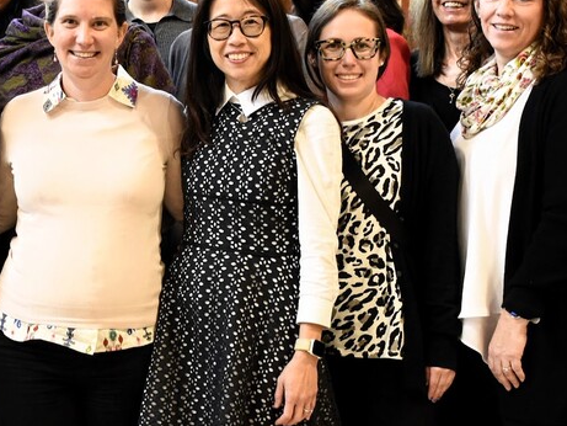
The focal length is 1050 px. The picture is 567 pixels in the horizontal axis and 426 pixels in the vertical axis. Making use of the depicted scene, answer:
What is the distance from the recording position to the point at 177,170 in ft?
8.97

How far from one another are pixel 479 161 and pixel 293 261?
57cm

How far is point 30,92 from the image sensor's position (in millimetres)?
2805

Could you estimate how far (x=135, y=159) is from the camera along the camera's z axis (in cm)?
262

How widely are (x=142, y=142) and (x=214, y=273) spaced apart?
0.38 metres

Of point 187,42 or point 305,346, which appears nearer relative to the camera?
point 305,346

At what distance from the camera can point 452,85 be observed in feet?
11.5

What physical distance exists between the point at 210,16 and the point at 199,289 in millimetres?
687

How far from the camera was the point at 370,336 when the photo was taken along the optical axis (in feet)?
8.78

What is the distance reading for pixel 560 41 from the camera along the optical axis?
9.11 ft

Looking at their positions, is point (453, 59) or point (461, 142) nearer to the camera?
point (461, 142)

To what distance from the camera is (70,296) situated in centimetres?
257

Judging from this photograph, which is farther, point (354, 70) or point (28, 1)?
point (28, 1)

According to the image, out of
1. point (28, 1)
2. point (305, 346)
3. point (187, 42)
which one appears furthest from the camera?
point (28, 1)

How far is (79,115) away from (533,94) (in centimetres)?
115

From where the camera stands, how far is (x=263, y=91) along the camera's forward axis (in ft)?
8.67

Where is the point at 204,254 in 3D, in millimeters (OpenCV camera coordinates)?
(-196, 102, 2610)

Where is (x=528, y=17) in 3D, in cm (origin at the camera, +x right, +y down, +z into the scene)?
(62, -50, 278)

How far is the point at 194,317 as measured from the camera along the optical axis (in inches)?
103

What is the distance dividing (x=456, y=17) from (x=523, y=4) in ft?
2.41

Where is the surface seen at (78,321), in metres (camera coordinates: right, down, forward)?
(-0.51, 0.27, 2.58)

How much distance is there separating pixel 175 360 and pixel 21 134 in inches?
27.5

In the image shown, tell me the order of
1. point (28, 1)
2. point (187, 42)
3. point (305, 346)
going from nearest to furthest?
point (305, 346)
point (187, 42)
point (28, 1)
